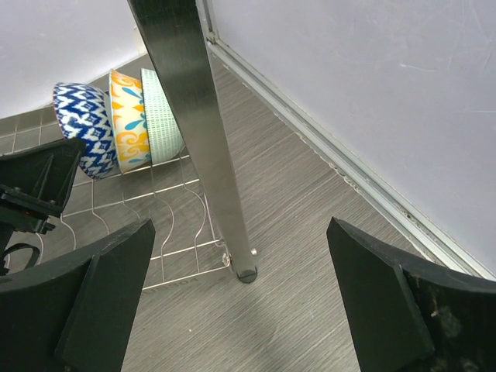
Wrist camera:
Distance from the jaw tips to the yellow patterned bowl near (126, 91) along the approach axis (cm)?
20.1cm

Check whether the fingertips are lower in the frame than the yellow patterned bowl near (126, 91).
Yes

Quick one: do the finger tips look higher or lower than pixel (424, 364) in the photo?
Higher

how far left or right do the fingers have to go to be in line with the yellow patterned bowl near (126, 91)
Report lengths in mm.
Left 121mm

